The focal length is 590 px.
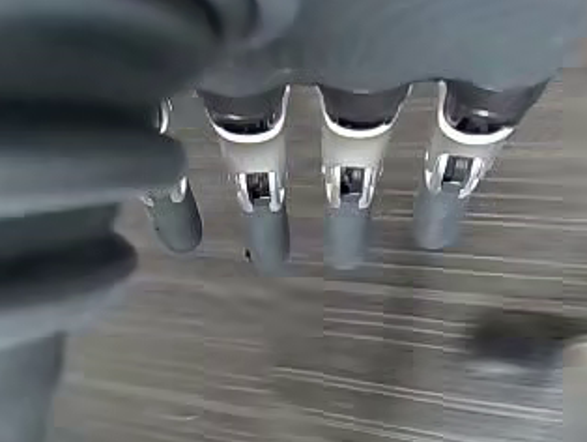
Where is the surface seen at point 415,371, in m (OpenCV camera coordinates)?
(0.135, 0.164, 0.627)

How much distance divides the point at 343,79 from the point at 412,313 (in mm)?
576

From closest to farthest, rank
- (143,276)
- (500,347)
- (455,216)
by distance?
(455,216) → (500,347) → (143,276)

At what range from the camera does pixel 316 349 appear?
66.8 centimetres

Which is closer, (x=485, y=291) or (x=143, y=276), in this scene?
(x=485, y=291)

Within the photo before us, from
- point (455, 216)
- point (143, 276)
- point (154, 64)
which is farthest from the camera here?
point (143, 276)

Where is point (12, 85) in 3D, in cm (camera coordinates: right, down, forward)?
(-2.1, -1.0, 4.6)

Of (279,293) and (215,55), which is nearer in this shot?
(215,55)

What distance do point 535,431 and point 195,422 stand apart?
40.0 centimetres

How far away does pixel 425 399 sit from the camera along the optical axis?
2.037 ft

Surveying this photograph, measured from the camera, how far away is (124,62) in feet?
0.172

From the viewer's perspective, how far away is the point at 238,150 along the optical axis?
0.442 feet

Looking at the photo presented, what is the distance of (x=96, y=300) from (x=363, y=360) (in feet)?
2.015

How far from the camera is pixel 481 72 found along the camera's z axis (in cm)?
8.1

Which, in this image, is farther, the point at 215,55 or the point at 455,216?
the point at 455,216

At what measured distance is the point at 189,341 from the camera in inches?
28.52

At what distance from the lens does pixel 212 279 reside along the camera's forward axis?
722 mm

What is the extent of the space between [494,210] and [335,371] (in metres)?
0.243

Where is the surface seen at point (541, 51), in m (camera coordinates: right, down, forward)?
(0.032, -0.021, 0.082)

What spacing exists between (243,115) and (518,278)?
54.5 cm

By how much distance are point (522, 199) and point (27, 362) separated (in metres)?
0.606

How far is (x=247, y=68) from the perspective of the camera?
3.24 inches

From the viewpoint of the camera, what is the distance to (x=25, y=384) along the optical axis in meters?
0.062
